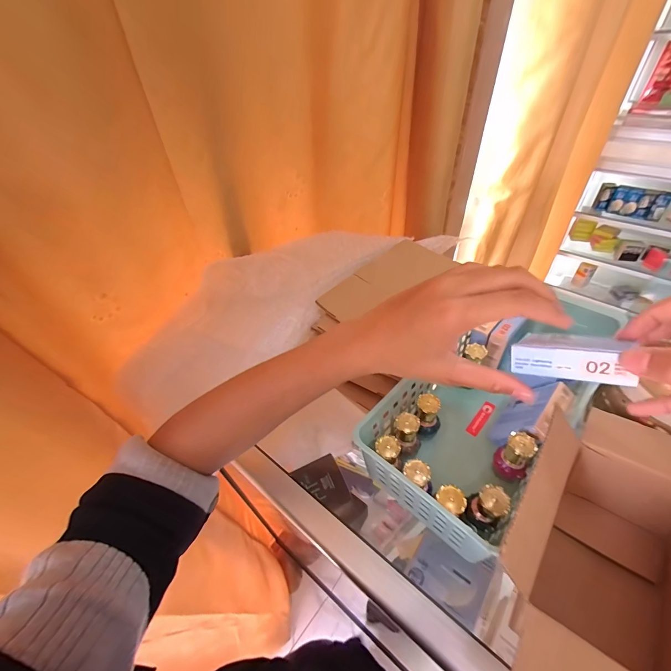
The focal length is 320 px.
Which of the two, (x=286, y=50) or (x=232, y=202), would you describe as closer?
(x=286, y=50)

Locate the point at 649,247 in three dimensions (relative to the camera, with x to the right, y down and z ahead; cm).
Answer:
(125.1, -35.2, 129.3)

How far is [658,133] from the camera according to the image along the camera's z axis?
3.928ft

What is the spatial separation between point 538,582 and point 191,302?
50.4 centimetres

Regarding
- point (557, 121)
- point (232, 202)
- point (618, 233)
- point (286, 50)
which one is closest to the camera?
point (286, 50)

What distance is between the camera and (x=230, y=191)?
47.7 centimetres

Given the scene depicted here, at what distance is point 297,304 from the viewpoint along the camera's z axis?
43.5 centimetres

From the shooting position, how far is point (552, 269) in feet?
6.04

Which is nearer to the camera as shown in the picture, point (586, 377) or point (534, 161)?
point (586, 377)

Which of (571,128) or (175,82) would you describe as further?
(571,128)

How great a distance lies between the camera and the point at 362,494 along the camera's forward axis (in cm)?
90.2

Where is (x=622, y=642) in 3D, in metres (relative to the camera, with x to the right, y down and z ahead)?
(0.214, 0.229, 0.242)

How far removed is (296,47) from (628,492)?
1.934 feet

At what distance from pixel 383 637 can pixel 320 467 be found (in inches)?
37.82

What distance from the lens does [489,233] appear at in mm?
940

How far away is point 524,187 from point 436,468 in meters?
0.75

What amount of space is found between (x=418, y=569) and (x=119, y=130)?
605 mm

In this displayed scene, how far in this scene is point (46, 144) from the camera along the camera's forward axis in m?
0.28

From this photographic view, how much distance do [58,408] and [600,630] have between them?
52.7 cm

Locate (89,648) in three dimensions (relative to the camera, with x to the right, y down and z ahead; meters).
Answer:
(-0.136, 0.172, 0.179)

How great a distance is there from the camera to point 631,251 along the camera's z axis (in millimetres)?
1341

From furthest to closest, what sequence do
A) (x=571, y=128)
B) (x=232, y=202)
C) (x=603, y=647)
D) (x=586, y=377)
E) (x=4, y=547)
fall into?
(x=571, y=128), (x=232, y=202), (x=4, y=547), (x=603, y=647), (x=586, y=377)

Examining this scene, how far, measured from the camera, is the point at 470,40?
41.0cm
